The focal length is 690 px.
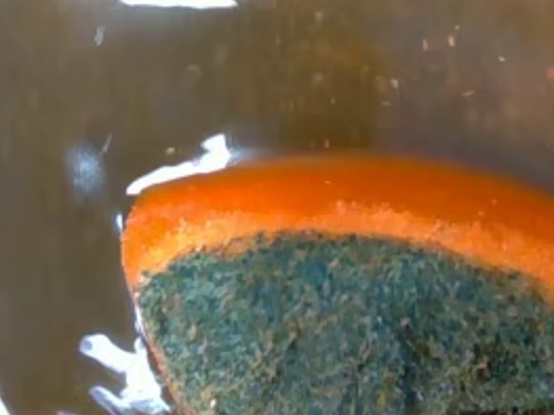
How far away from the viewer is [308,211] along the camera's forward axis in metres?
0.074

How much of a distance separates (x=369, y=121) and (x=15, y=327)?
2.12 inches

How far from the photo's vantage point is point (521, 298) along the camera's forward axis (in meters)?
0.071

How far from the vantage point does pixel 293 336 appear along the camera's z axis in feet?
0.239

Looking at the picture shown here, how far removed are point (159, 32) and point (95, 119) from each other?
0.043 feet

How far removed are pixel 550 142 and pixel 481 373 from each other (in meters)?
0.030

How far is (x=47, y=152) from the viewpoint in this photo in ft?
0.295

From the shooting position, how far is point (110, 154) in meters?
0.087

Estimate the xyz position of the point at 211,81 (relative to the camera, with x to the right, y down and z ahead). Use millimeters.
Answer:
(-8, -15, 85)

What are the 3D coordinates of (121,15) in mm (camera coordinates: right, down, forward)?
(-18, -23, 86)

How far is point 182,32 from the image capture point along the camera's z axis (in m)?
0.085

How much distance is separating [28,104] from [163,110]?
0.058ft

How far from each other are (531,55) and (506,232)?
24mm

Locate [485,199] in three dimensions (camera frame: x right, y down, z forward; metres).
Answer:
(0.024, -0.001, 0.077)

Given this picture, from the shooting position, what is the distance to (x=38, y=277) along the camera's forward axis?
0.301 ft

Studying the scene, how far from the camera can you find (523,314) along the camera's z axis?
2.81 inches

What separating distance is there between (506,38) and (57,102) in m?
0.056

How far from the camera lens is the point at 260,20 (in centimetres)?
8.3
